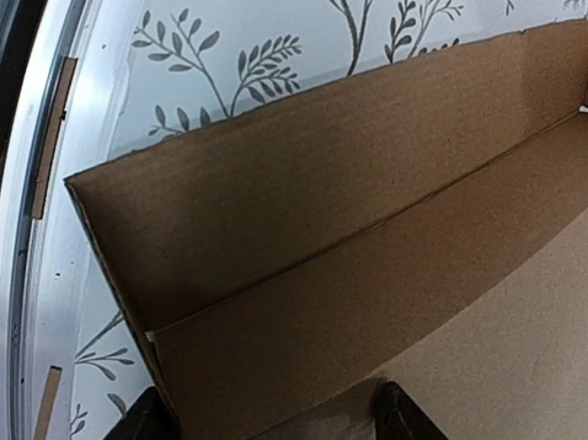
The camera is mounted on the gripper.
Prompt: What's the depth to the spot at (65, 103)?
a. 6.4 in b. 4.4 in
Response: b.

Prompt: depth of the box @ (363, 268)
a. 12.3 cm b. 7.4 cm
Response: a.

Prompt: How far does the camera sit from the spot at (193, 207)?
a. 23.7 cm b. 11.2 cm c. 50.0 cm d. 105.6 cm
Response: b.

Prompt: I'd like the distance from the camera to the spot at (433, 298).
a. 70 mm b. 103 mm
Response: b.

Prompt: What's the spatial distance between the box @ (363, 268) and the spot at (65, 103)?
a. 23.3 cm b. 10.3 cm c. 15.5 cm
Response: b.

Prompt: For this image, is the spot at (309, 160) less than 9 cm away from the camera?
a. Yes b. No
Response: b.

